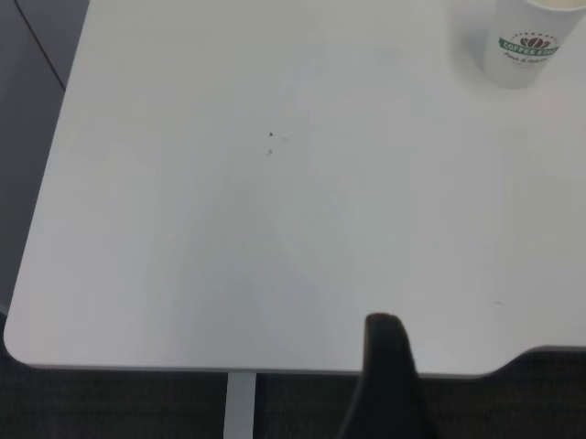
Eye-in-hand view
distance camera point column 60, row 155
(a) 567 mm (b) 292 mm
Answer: (a)
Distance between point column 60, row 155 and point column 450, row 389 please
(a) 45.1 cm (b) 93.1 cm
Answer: (b)
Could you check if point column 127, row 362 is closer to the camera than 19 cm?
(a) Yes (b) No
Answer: (b)
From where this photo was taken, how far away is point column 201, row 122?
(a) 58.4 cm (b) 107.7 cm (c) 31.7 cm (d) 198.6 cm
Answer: (a)
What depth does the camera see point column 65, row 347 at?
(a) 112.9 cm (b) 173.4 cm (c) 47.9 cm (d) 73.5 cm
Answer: (c)
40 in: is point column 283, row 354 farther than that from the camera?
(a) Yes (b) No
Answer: (b)
